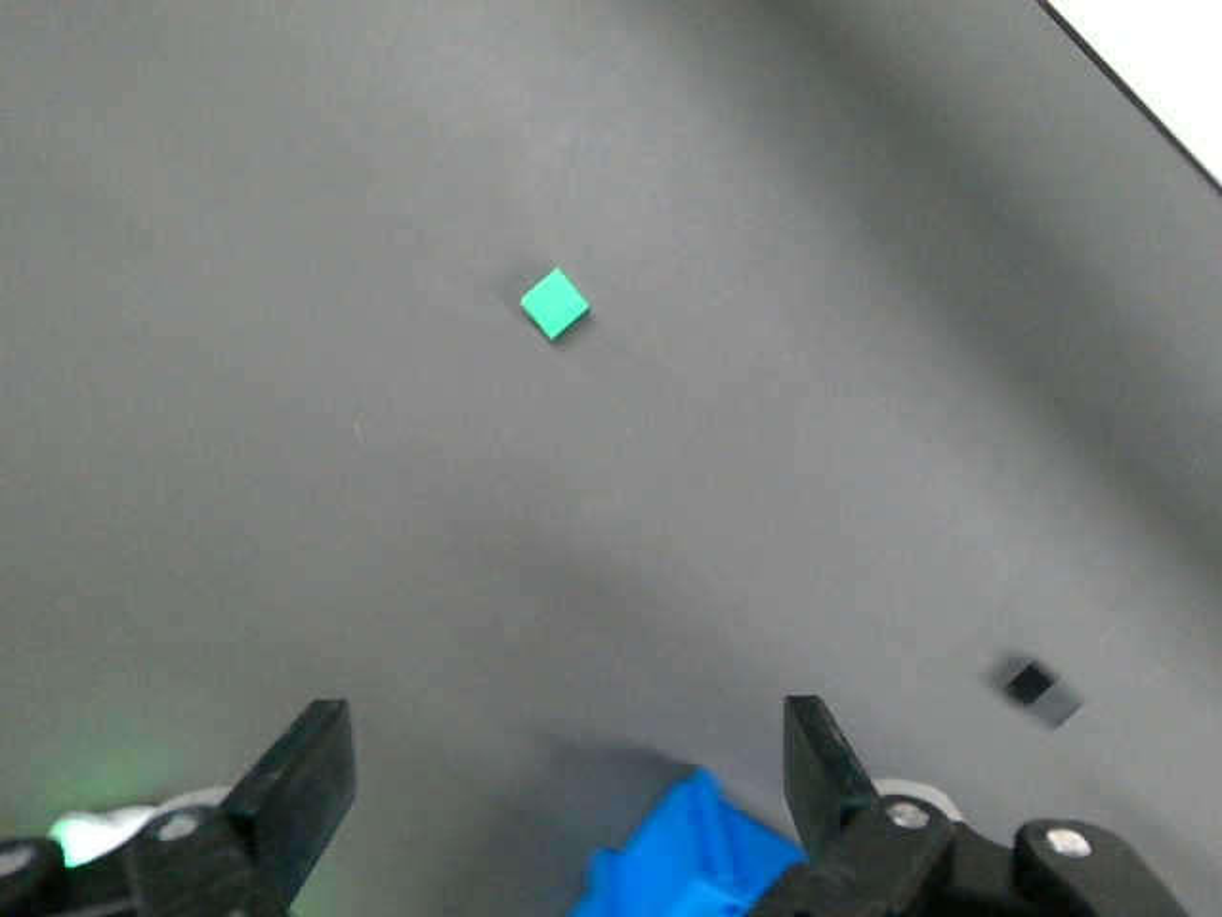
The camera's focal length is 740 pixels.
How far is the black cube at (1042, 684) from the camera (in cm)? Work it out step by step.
Actual size ≈ 3.9 cm
Edge pixels: (1023, 706), (1053, 672)
Apparent size = √((1053 - 1023)² + (706 - 672)²) = 45 px
Distance from the camera = focal length · actual size / apparent size = 740 · 3.9 / 45 = 64.1 cm
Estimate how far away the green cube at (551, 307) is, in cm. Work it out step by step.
Actual size ≈ 4.2 cm
Edge pixels: (533, 324), (576, 286)
Apparent size = √((576 - 533)² + (324 - 286)²) = 57 px
Distance from the camera = focal length · actual size / apparent size = 740 · 4.2 / 57 = 54.5 cm
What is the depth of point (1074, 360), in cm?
57.6
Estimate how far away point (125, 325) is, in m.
0.559
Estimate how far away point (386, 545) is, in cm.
60.1
